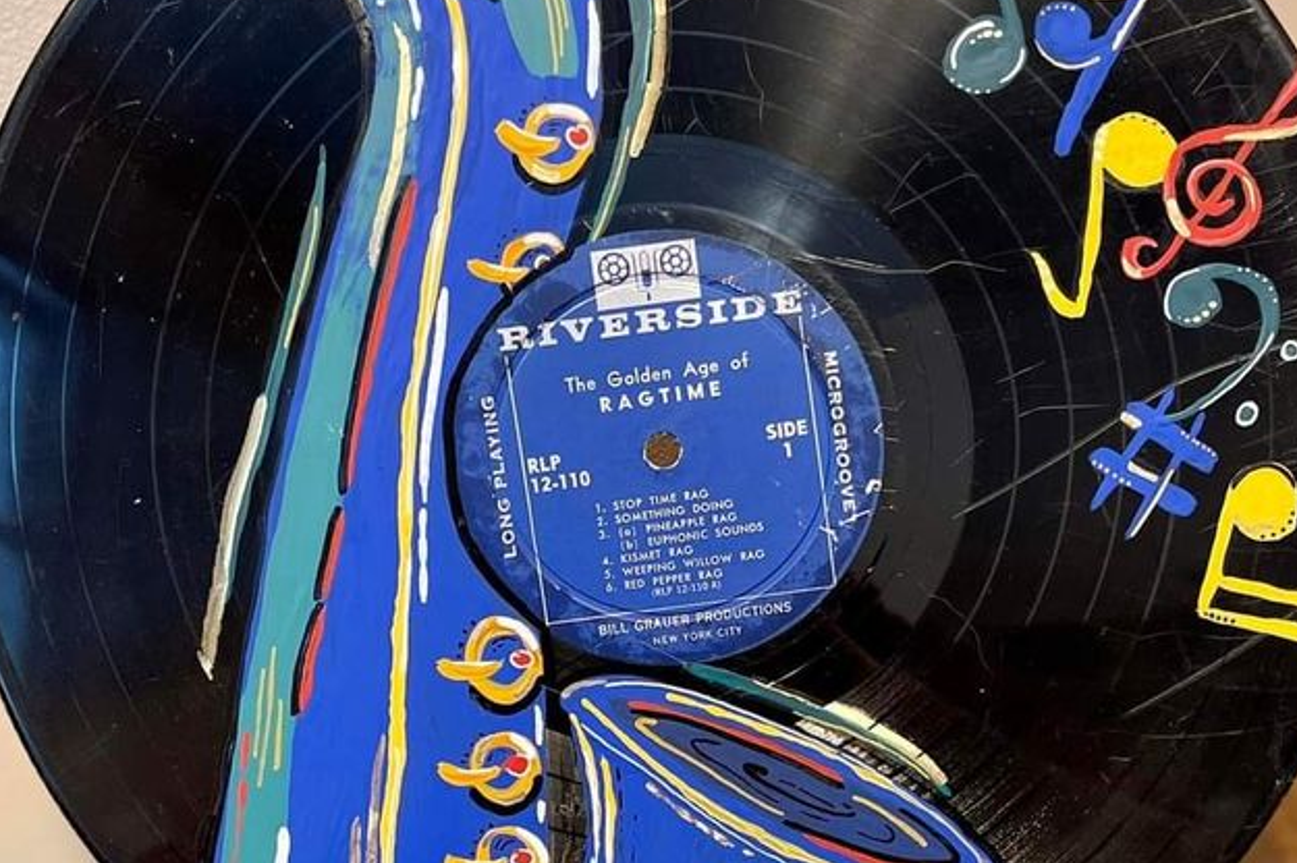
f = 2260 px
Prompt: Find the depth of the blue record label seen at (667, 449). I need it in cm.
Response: 48.5 centimeters

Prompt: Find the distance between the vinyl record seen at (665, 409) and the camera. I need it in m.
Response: 0.482 meters

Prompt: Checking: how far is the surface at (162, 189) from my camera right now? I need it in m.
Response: 0.459 meters

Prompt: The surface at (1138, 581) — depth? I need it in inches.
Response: 19.1 inches

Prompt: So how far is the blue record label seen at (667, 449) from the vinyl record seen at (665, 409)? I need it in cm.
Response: 0.9 centimeters

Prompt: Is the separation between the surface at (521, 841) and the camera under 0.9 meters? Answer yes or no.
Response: Yes

